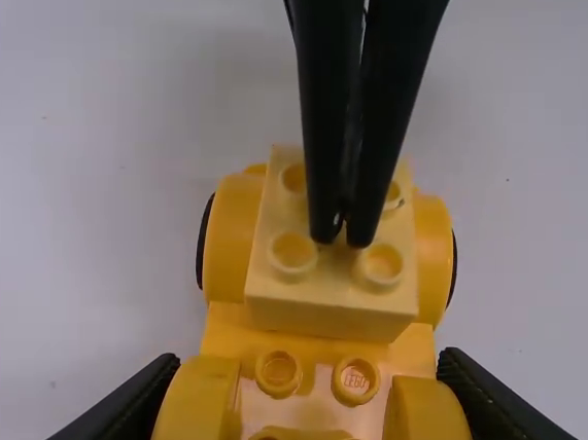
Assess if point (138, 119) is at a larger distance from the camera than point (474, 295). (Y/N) Y.
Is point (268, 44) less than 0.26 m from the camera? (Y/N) Y.
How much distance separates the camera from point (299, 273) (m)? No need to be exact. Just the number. 0.07
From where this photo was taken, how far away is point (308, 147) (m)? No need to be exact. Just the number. 0.06
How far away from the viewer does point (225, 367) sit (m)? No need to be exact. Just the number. 0.08
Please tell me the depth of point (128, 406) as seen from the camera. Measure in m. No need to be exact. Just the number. 0.07
